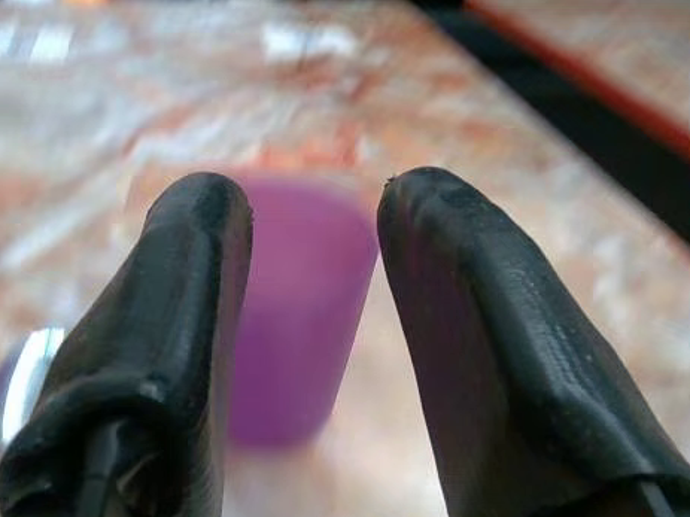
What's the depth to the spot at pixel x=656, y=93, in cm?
roughly 51.8 cm
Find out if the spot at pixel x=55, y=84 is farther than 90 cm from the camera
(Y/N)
N
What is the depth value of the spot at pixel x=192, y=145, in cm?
roughly 41.6 cm
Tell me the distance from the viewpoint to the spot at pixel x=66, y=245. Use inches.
roughly 12.0 in
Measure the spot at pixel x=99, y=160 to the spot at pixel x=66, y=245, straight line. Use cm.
roughly 10.3 cm
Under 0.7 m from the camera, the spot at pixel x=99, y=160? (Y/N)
Y
